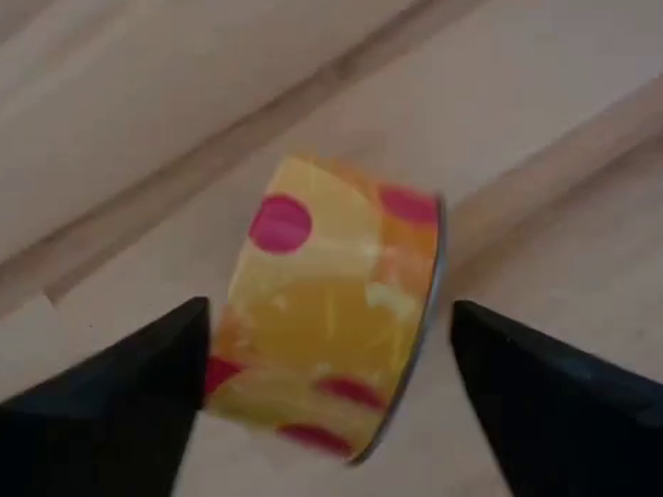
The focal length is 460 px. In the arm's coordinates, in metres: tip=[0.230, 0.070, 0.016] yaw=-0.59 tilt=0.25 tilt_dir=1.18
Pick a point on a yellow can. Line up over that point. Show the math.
Yellow can: at (327, 324)
Where the gripper would land: (342, 327)
Gap right in the image ≈ -0.004 m
Gap up in the image ≈ 0.008 m
Image right, in the arm's axes = (cos(yaw), sin(yaw)) = (cos(-0.59), sin(-0.59)) = (0.831, -0.556)
Image up, in the arm's axes = (-sin(yaw), cos(yaw)) = (0.556, 0.831)
Move = gap right × image right + gap up × image up = -0.004 × (0.831, -0.556) + 0.008 × (0.556, 0.831) = (0.001, 0.009) m
Target = tip + move = (0.230, 0.070) + (0.001, 0.009) = (0.231, 0.079) m
Distance to move = √(0.001² + 0.009²) = 0.009 m
Already lined up (within 0.02 m)? 0.009 < 0.02, so yes
